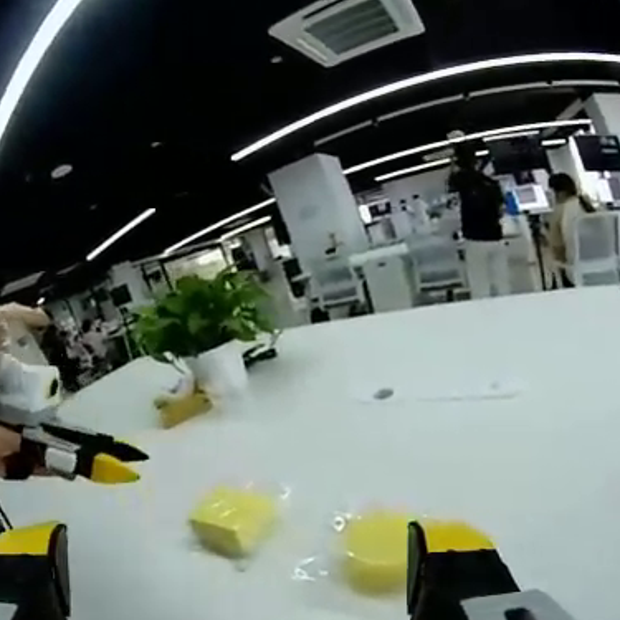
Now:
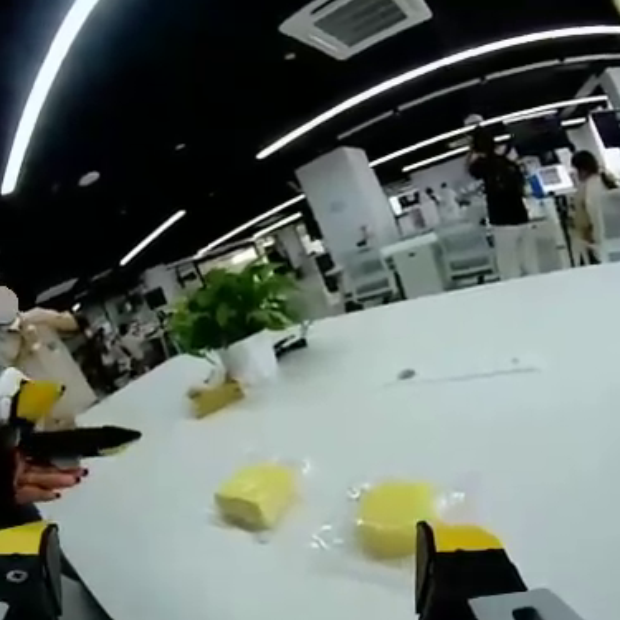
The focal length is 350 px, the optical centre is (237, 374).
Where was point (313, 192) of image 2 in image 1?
[284, 197]
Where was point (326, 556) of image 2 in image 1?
[310, 589]
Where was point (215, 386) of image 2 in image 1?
[183, 396]
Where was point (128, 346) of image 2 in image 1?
[90, 343]
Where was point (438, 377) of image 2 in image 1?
[416, 398]
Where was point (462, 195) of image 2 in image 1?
[433, 208]
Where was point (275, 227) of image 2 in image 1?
[243, 229]
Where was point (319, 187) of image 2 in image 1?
[291, 192]
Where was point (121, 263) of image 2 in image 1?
[87, 258]
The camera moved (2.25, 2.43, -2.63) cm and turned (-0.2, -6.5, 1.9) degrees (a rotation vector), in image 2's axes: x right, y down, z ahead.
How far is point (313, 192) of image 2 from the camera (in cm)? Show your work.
In image 1: (284, 197)
Lens distortion: too large to triangulate
Depth by eye ~ 511.4 cm
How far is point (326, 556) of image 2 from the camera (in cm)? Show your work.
In image 1: (310, 589)
Lens distortion: too large to triangulate
Depth by eye ~ 31.2 cm
